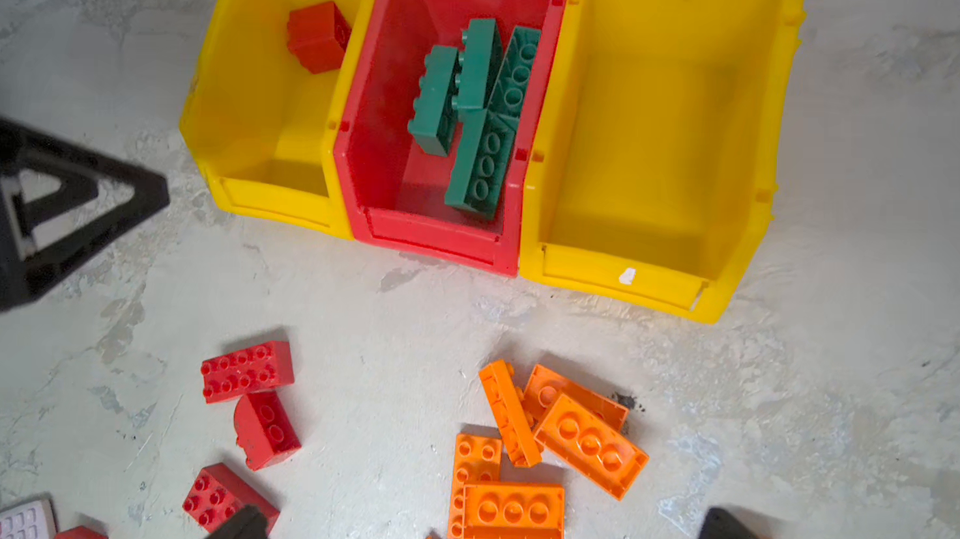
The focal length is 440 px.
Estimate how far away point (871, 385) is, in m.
0.261
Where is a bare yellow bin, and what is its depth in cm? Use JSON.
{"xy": [653, 161], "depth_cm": 30.2}
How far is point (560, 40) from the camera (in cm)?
24.7
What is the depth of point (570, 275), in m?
0.271
